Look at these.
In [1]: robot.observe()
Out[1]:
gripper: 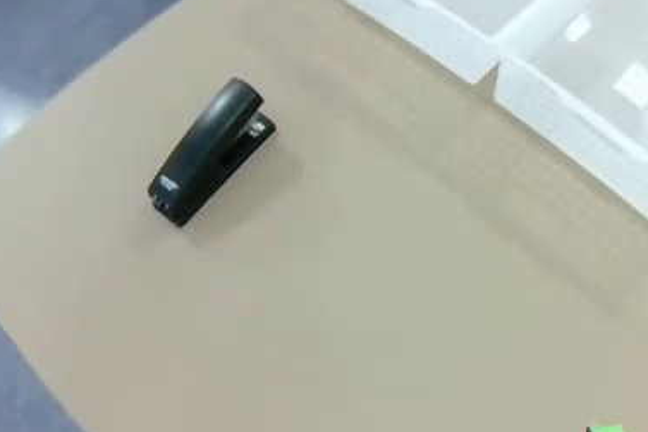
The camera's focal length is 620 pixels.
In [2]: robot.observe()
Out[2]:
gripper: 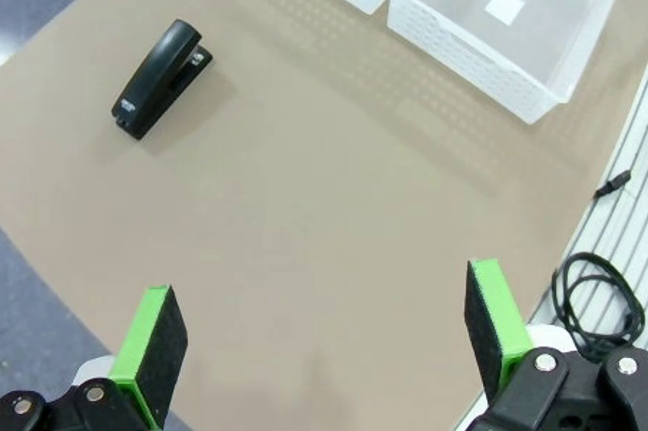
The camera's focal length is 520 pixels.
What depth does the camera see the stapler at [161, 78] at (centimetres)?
~48.3 centimetres

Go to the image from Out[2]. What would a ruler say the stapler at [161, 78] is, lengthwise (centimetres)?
~11.8 centimetres

